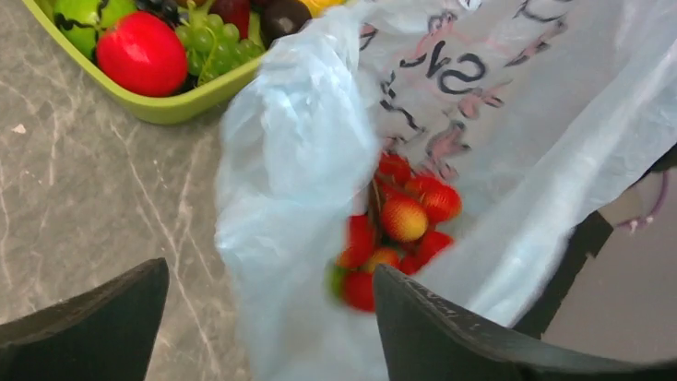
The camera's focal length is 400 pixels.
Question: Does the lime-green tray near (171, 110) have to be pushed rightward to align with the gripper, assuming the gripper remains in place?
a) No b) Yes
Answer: b) Yes

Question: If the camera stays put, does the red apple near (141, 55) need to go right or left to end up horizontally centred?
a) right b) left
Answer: a) right

